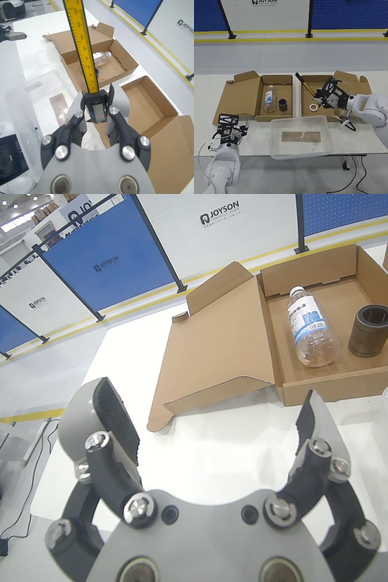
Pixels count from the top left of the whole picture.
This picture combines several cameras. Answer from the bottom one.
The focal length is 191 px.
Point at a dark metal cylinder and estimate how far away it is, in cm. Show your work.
Pixel: (371, 330)
Endpoints: (365, 357), (379, 304)
Span in pixels = sqrt((379 - 365)^2 + (357 - 304)^2) = 55 px
Real span: about 8.3 cm
Depth = focal length * real span / span in pixels = 191 * 8.3 / 55 = 28.8 cm
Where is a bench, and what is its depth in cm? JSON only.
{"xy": [238, 432], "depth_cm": 32.0}
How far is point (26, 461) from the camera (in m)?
1.744
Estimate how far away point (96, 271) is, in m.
2.446
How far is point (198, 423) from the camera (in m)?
0.356
